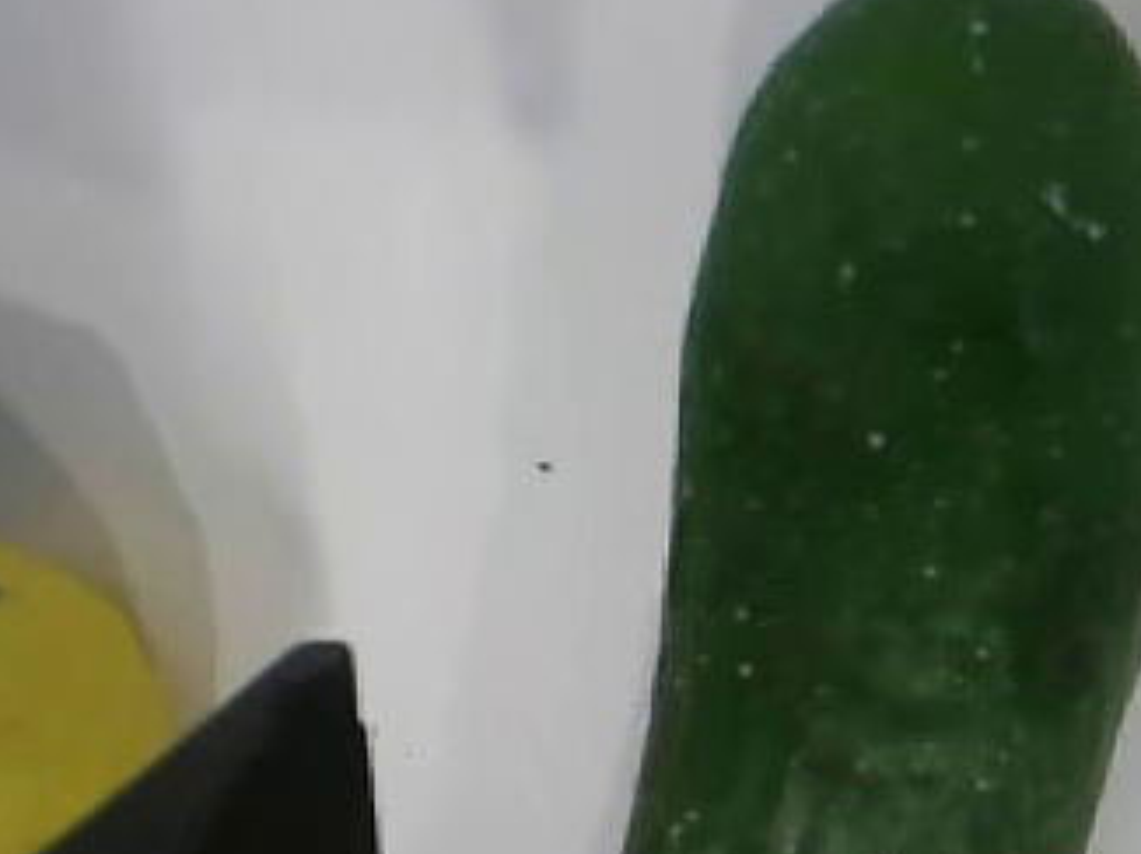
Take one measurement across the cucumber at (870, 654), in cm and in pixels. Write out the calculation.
Real span ≈ 4.0 cm
Endpoints: (662, 615), (1126, 704)
Span in pixels = √((1126 − 662)² + (704 − 615)²) = 472 px
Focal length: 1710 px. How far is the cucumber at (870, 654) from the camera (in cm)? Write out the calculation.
Depth = focal length × real span ÷ span in pixels = 1710 × 4.0 ÷ 472 = 14.5 cm
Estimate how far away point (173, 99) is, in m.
0.188
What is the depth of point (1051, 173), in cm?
12.9
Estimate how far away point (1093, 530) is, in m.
0.134
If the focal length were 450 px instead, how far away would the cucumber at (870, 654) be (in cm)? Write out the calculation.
Depth = focal length × real span ÷ span in pixels = 450 × 4.0 ÷ 472 = 3.8 cm
